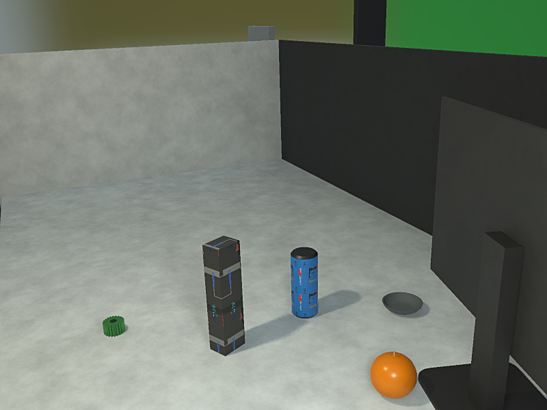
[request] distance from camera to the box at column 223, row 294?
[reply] Estimated at 951 millimetres.
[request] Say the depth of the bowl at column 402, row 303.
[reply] 1139 millimetres from the camera.
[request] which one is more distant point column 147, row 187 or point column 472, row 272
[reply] Point column 147, row 187 is further.
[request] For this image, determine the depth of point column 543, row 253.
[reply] That's 671 millimetres.
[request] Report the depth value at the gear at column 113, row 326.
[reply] It's 1052 millimetres away.
